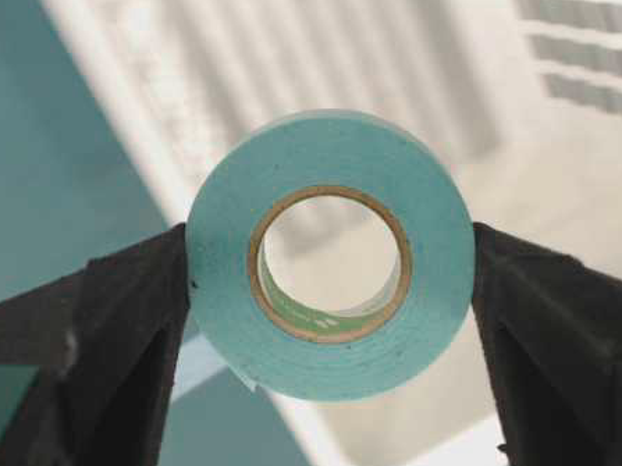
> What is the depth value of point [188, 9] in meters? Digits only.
0.307
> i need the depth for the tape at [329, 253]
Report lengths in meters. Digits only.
0.346
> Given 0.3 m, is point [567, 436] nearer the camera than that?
Yes.
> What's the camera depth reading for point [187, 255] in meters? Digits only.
0.149
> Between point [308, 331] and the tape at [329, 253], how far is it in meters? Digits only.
0.187
